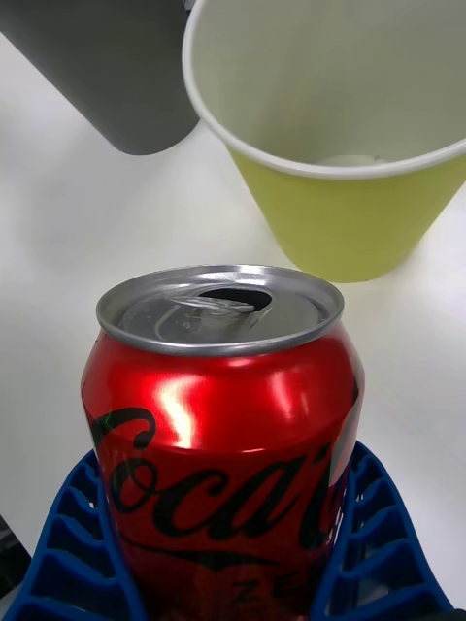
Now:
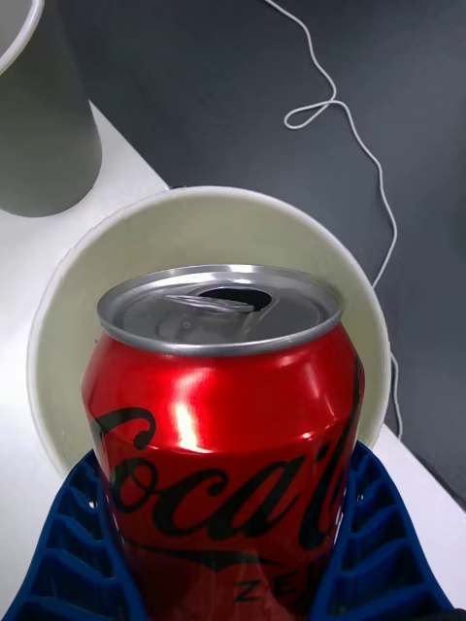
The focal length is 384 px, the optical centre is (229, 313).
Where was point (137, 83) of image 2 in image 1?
hidden
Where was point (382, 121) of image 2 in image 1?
out of view
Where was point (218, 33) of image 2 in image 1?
hidden
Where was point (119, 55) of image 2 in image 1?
hidden
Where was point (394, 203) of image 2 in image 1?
out of view
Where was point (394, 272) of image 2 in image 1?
out of view
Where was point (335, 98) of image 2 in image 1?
hidden
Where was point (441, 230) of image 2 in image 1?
out of view
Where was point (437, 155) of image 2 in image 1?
out of view
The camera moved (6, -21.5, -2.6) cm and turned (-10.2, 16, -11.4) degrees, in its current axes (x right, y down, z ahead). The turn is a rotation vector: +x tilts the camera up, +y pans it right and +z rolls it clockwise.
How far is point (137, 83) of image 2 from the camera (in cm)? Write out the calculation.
Match in image 1: hidden, so can't triangulate
Estimated depth ≈ 99.9 cm
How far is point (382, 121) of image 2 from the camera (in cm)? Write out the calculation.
Match in image 1: out of view, so can't triangulate
Estimated depth ≈ 102.9 cm
